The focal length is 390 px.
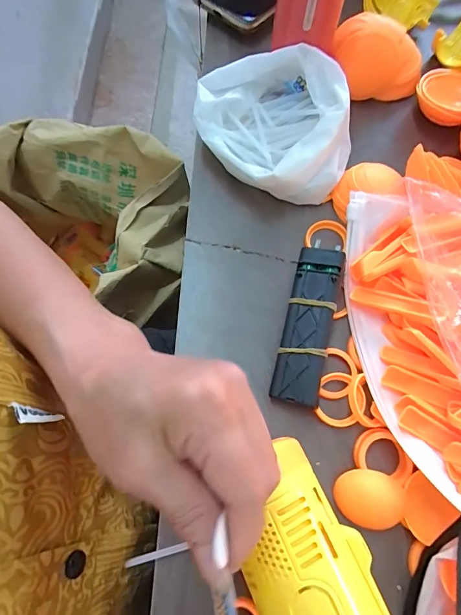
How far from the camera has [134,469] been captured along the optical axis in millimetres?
146

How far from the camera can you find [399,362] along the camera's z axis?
264mm

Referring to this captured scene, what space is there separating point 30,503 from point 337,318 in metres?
0.216

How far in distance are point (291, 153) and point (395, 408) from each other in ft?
0.640

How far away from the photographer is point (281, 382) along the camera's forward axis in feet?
0.837

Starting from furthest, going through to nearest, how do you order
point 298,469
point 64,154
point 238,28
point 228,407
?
point 64,154
point 238,28
point 298,469
point 228,407

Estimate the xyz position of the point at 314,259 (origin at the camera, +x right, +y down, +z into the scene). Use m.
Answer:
(0.059, -0.034, 0.275)

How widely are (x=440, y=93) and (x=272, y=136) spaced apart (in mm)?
151

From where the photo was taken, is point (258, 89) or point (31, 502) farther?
point (258, 89)

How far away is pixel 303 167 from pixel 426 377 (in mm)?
169

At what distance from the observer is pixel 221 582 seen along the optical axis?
5.72 inches

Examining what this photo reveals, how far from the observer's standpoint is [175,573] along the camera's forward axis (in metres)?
0.238

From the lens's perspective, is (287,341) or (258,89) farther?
(258,89)

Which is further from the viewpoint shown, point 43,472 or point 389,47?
point 389,47

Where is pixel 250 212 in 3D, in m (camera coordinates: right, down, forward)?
(0.016, -0.078, 0.318)

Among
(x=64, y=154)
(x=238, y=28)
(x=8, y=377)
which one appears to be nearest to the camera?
(x=8, y=377)

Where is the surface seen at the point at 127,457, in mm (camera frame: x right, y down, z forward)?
(-38, 56, 147)

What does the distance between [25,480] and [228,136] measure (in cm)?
26.5

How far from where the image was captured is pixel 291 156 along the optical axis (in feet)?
0.960

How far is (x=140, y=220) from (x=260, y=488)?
40.4cm

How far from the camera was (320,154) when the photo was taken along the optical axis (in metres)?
0.288

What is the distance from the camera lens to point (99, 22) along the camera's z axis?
1.446 meters

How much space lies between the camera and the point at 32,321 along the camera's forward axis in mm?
193
